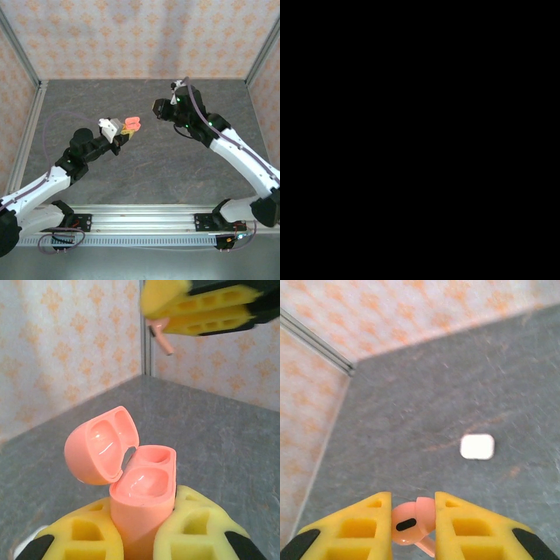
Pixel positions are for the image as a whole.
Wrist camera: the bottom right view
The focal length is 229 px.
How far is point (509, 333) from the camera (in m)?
0.485
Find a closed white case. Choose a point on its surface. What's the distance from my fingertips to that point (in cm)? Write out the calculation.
Where the fingertips would meet: at (415, 504), depth ≈ 9.3 cm
Closed white case: at (478, 446), depth ≈ 39.8 cm
Ahead = object depth − fingertip depth = 39.8 − 9.3 = 30.5 cm
Right of the fingertips ≈ 11.0 cm
Down from the fingertips ≈ 1.5 cm
Total distance = √(ahead² + right² + down²) = √(30.5² + 11.0² + 1.5²) = 32.5 cm
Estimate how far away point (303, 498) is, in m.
0.721
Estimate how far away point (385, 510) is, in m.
0.075
